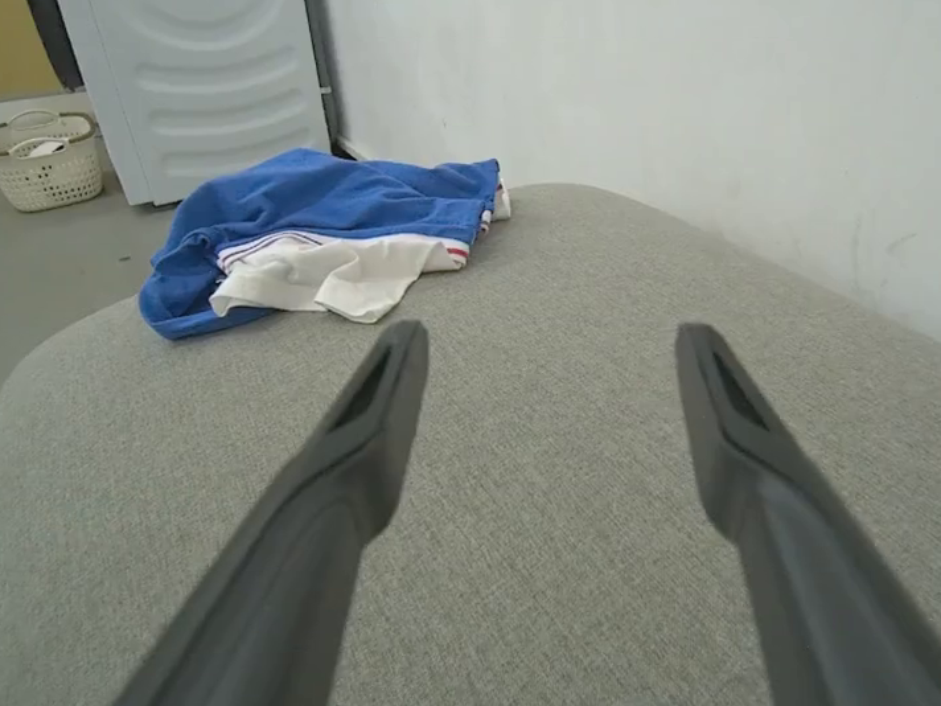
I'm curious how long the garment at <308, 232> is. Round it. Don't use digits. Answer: twenty-two centimetres
